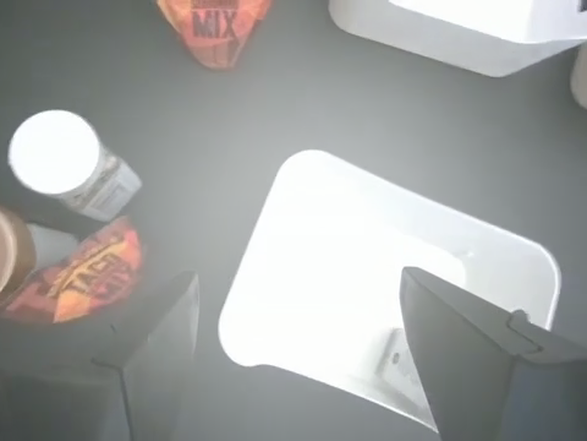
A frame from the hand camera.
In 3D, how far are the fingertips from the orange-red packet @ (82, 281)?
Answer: approximately 16.0 cm
